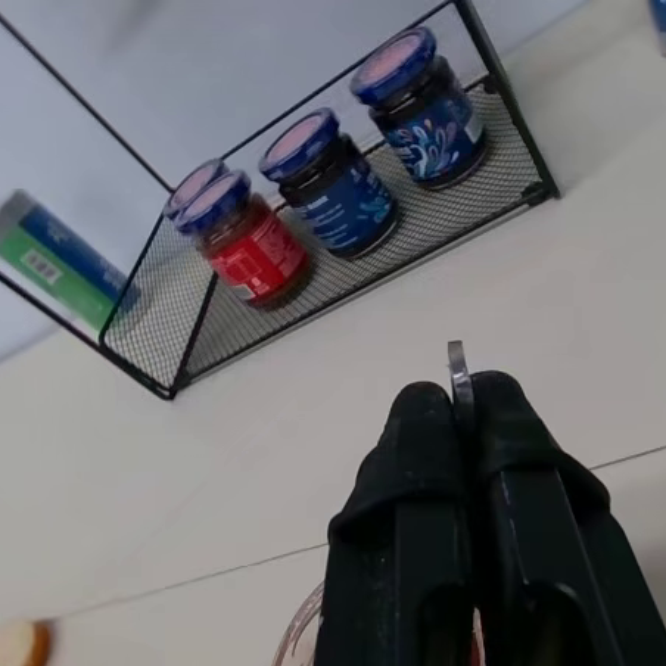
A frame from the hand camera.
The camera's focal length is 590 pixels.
Query: How wide does the jar at (425, 117) measure (cm)?
Result: 5.4 cm
Query: Longest visible extent of the jar at (425, 117) (cm)?
Result: 9.4 cm
